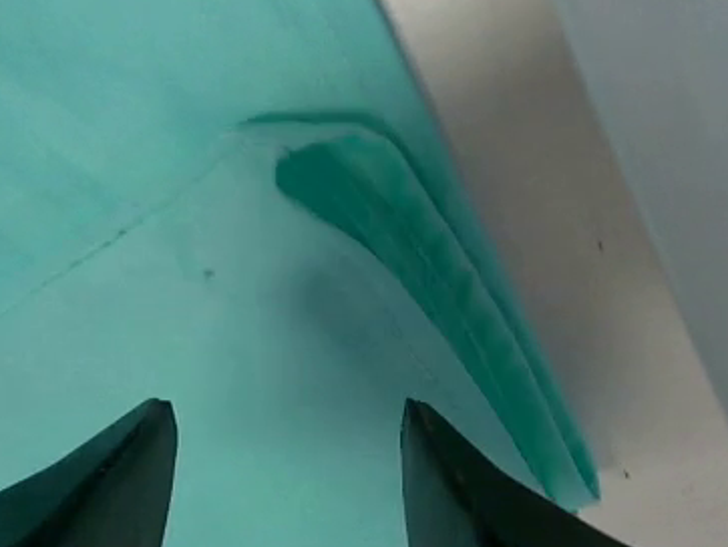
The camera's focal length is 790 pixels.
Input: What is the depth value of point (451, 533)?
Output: 0.093 meters
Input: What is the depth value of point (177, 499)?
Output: 0.235 meters
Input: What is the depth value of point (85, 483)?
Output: 0.095 meters
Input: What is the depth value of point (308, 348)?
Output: 0.202 meters
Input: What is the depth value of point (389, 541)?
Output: 0.229 meters
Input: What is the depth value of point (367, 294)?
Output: 0.192 meters
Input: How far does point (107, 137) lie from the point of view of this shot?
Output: 0.184 meters
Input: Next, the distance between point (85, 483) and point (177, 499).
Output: 0.147 meters
